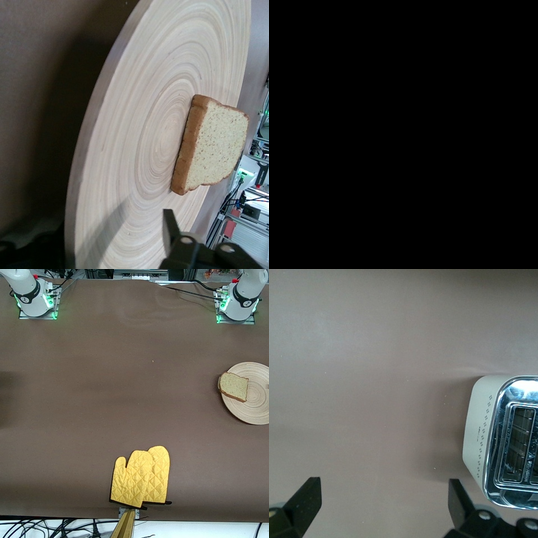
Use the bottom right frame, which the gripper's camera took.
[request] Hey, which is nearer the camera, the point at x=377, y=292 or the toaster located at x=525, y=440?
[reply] The toaster located at x=525, y=440
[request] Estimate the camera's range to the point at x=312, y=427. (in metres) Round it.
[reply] Roughly 0.58 m
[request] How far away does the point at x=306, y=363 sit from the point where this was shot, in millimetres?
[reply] Roughly 555 mm
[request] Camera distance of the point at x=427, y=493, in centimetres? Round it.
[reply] Roughly 59 cm
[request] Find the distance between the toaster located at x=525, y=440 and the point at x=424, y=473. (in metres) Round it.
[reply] Roughly 0.28 m
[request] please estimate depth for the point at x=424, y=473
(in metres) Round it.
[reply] Roughly 0.59 m
